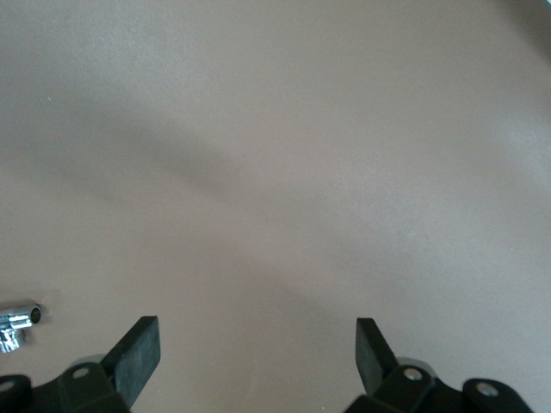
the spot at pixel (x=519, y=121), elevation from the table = 0.0cm
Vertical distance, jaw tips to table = 15.2cm
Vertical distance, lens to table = 29.9cm
